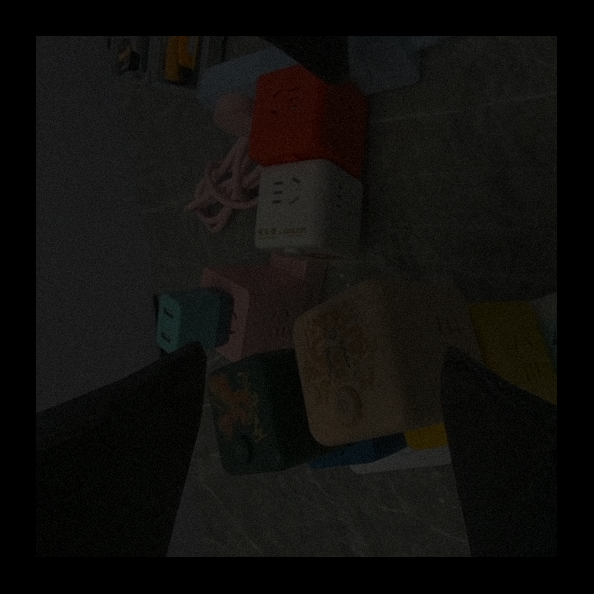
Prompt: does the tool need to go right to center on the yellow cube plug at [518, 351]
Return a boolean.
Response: true

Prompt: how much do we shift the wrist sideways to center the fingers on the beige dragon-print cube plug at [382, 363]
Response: 20 mm right

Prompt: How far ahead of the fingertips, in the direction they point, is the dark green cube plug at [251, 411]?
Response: 21 mm

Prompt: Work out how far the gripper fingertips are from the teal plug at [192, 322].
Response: 194 mm

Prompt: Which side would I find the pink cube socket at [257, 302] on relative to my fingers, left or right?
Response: left

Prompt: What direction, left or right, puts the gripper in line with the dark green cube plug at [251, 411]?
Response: left

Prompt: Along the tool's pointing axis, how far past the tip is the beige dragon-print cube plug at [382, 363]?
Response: 7 mm

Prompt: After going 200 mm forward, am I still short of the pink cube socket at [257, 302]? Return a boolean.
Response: false

